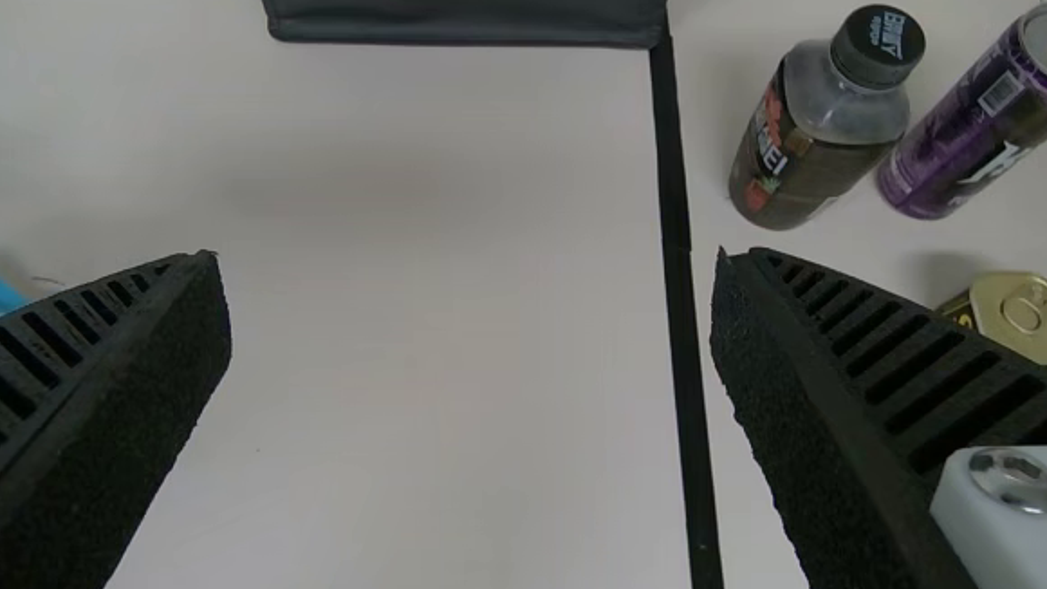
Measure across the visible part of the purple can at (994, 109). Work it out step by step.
True size ≈ 5.7 cm
Edges: (965, 72), (1027, 152)
Size in pixels = sqrt((1027 - 965)^2 + (152 - 72)^2) = 101 px
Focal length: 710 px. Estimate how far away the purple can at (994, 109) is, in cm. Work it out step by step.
Distance = focal length * true size / size in pixels = 710 * 5.7 / 101 = 40.1 cm
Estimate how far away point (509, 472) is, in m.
0.414
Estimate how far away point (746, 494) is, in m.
0.410
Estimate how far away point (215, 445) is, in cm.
41.8
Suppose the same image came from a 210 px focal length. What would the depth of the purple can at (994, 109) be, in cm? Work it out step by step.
Distance = focal length * true size / size in pixels = 210 * 5.7 / 101 = 11.9 cm
